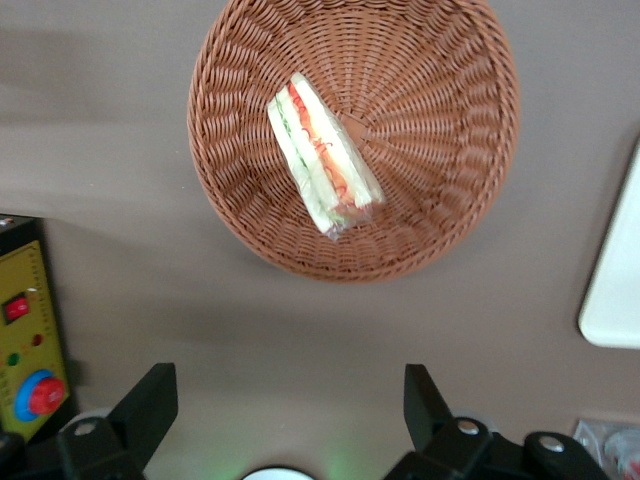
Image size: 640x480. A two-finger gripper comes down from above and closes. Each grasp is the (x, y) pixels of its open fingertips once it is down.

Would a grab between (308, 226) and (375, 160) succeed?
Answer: Yes

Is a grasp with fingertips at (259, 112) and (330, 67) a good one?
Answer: No

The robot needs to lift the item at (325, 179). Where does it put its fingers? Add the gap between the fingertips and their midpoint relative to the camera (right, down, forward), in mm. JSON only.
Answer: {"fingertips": [[291, 199], [366, 151]], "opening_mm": 74, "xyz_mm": [4, -57, 320]}

